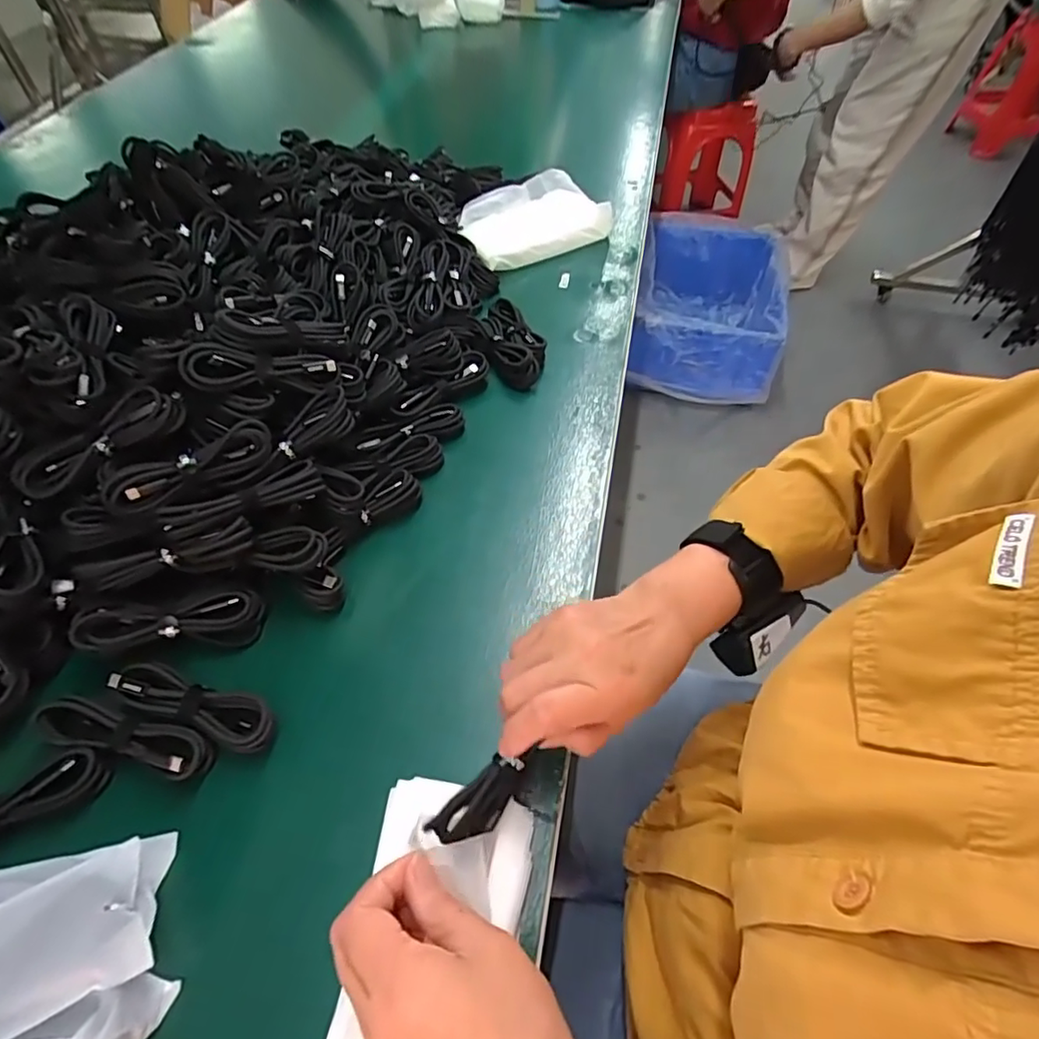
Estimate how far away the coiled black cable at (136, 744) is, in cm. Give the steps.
Edges: (40, 710), (213, 764)
Actual size ~ 11.4 cm
Size in pixels = sqrt((213 - 40)**2 + (764 - 710)**2) = 181 px
Focal length ~ 570 px
Distance from the camera = focal length * actual size / size in pixels = 570 * 11.4 / 181 = 35.9 cm
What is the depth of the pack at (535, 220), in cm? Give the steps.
Edges: (476, 251), (610, 204)
Actual size ~ 17.9 cm
Size in pixels = sqrt((610 - 476)**2 + (251 - 204)**2) = 142 px
Distance from the camera = focal length * actual size / size in pixels = 570 * 17.9 / 142 = 71.9 cm
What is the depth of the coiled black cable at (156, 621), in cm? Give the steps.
Edges: (68, 627), (265, 615)
Actual size ~ 13.5 cm
Size in pixels = sqrt((265 - 68)**2 + (627 - 615)**2) = 197 px
Distance from the camera = focal length * actual size / size in pixels = 570 * 13.5 / 197 = 39.1 cm
